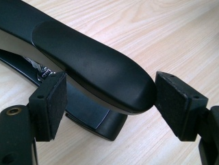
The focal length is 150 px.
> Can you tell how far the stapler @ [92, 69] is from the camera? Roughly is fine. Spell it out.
ninety-six millimetres
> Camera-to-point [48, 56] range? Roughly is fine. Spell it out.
ninety-nine millimetres
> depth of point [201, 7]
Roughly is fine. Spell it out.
three hundred nineteen millimetres
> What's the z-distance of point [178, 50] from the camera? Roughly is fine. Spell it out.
two hundred fifty-four millimetres
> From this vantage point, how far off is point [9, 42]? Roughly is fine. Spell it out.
one hundred fifteen millimetres
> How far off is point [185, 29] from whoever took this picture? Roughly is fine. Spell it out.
two hundred seventy-nine millimetres
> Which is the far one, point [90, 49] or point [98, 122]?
point [98, 122]
